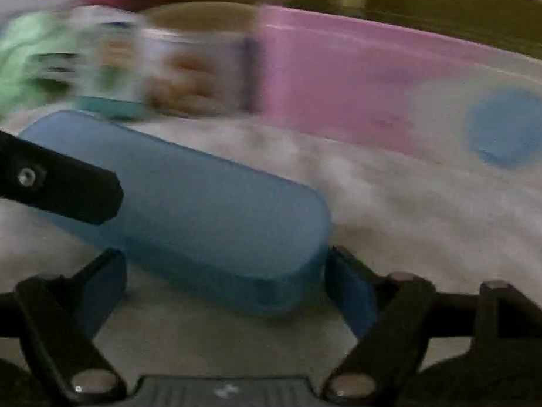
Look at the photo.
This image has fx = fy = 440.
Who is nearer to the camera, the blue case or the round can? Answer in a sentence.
The blue case is closest.

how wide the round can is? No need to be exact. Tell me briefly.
Probably around 64 mm.

